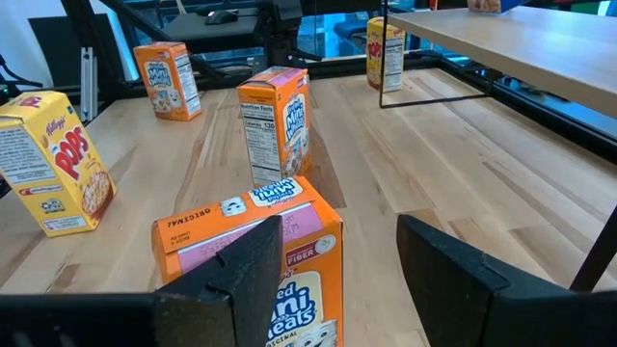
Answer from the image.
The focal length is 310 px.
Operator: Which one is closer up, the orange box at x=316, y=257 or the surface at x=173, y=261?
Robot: In the depth comparison of the orange box at x=316, y=257 and the surface at x=173, y=261, the closer one is the surface at x=173, y=261.
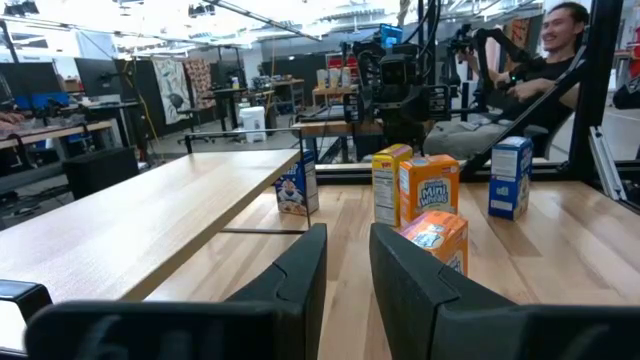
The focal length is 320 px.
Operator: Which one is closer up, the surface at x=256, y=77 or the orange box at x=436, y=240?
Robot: In the depth comparison of the surface at x=256, y=77 and the orange box at x=436, y=240, the closer one is the orange box at x=436, y=240.
